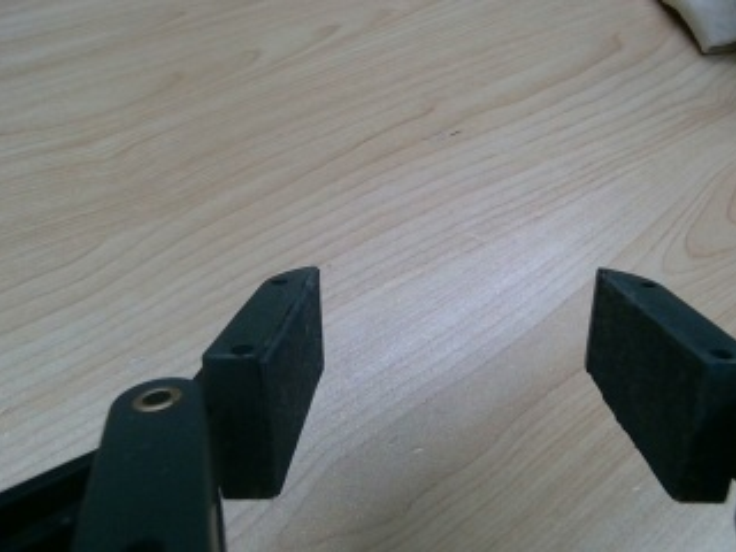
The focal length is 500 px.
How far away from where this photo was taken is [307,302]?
0.308 ft

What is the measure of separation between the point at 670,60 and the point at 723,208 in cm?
11.5

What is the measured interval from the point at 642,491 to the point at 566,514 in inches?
0.93

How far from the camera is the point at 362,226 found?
0.648ft

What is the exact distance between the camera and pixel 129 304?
0.590ft

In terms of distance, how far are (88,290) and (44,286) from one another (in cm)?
1.6

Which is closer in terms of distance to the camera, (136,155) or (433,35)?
(136,155)

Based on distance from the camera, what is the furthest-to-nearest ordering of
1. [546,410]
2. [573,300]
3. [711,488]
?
[573,300]
[546,410]
[711,488]

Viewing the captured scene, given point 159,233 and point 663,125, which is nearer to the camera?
point 159,233

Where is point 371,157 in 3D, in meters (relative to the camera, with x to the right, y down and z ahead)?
(0.002, -0.052, 0.221)

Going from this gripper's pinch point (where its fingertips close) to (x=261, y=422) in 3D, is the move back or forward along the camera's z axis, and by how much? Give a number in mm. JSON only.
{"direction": "back", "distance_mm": 38}

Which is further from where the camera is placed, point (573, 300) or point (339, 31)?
point (339, 31)

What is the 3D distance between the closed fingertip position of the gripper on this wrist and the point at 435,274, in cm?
7.1

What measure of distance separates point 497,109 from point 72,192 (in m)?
0.192

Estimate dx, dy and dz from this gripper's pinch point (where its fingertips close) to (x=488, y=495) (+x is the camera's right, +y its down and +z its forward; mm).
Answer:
(15, 54, 25)

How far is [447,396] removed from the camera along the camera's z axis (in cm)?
15.5

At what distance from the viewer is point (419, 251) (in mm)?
189

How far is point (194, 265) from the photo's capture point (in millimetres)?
189

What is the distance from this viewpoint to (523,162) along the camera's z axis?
8.54 inches

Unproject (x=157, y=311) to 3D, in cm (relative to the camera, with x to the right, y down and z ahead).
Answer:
(-7.2, 1.2, 17.8)

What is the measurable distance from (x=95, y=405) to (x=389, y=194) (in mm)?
127

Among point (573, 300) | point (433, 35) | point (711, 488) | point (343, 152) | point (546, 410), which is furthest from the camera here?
point (433, 35)

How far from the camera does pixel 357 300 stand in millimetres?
177

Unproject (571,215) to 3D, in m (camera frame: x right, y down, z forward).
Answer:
(0.083, -0.025, 0.197)

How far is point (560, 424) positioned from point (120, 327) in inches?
5.77

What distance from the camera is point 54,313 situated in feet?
0.587

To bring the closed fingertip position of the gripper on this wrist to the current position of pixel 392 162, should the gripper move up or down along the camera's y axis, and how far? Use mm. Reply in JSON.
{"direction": "up", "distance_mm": 58}
